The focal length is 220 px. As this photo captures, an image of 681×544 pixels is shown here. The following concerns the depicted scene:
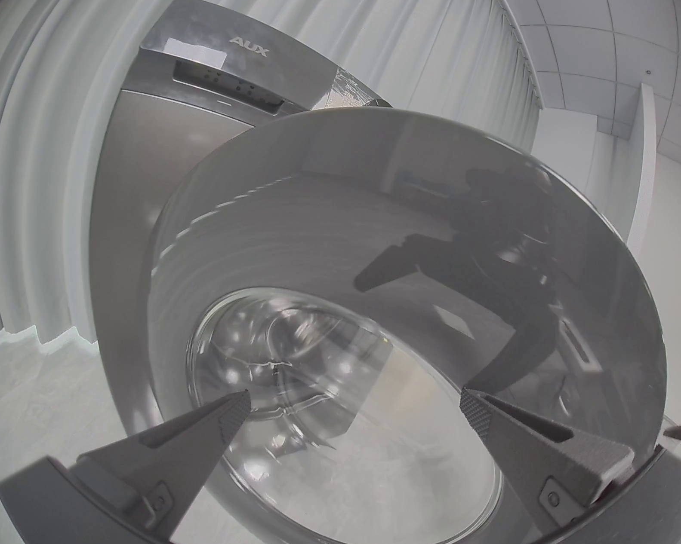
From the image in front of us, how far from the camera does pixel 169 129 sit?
166 millimetres

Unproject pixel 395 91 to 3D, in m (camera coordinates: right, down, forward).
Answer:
(0.234, -0.806, 0.816)

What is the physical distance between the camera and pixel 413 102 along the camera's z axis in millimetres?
876

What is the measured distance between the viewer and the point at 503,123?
1331mm

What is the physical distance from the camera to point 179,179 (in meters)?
0.192

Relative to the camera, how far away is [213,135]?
0.628ft

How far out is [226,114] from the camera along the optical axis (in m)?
0.188

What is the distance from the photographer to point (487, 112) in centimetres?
118.7

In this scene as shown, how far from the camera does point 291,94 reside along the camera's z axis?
0.673ft

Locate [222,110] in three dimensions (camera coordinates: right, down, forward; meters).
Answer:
(-0.122, -0.166, 0.184)

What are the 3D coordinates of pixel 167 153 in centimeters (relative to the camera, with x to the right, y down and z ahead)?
(-17.3, -11.9, 17.5)

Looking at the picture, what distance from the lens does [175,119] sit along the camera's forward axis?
0.540ft
